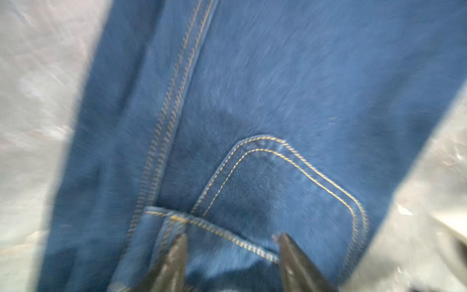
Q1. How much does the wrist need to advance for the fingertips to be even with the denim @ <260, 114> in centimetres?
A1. It's 4.9 cm.

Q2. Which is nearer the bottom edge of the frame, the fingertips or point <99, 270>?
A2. Point <99, 270> is closer to the bottom edge than the fingertips.

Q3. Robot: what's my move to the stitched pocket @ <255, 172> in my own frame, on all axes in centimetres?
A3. Move 1.8 cm right, 1.5 cm up and 4.1 cm forward.

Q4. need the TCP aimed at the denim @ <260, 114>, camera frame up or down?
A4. Head up to aim at the denim @ <260, 114>.

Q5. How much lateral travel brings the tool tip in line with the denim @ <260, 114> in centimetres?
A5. Roughly 1.9 cm right.

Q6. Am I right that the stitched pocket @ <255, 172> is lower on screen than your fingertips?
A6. No.

